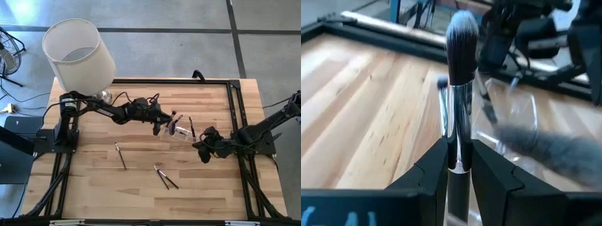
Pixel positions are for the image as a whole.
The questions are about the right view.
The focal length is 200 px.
[request] Am I closer to the makeup brush seen at (460, 94) or to the box seen at (521, 119)? Return JSON.
[reply] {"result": "makeup brush"}
